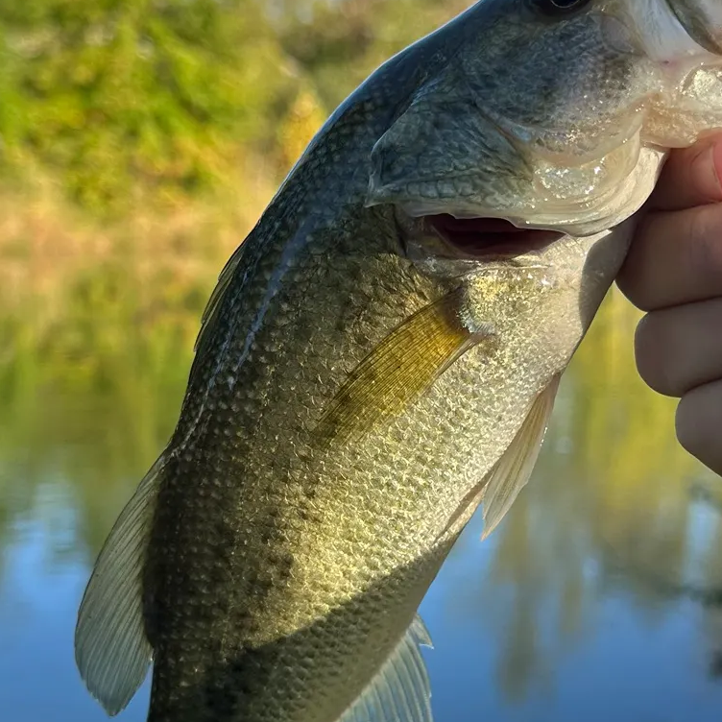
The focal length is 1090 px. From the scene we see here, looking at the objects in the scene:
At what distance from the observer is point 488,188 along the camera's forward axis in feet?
5.28

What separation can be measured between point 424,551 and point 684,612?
5700 millimetres

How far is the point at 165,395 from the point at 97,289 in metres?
8.66

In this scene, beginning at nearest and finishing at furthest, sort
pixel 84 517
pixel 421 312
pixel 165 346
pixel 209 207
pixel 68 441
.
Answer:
pixel 421 312 < pixel 84 517 < pixel 68 441 < pixel 165 346 < pixel 209 207

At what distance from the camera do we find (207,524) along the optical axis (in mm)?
1677

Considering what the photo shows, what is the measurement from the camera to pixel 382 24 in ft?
81.4

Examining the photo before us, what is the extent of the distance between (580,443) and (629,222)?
27.6 feet

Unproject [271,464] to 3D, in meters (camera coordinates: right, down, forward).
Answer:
(-0.13, 0.15, 1.64)

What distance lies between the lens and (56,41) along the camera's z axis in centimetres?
2601

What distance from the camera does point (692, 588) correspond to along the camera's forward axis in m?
6.07

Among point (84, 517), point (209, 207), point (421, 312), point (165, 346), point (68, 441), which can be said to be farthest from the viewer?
point (209, 207)

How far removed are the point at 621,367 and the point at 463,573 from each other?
6027 millimetres

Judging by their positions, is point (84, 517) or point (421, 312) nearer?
point (421, 312)

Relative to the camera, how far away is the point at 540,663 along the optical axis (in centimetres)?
642

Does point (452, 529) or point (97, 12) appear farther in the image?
point (97, 12)

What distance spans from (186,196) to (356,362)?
24819 mm

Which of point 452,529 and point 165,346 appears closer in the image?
point 452,529

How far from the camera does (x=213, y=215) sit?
81.0 ft

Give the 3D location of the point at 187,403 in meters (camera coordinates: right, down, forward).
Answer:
(-0.26, 0.06, 1.69)

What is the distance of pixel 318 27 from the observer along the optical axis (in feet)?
97.8

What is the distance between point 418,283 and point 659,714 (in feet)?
16.3

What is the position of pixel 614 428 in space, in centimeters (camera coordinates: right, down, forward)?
(242, 64, 1042)

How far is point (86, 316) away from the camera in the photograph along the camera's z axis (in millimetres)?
16691
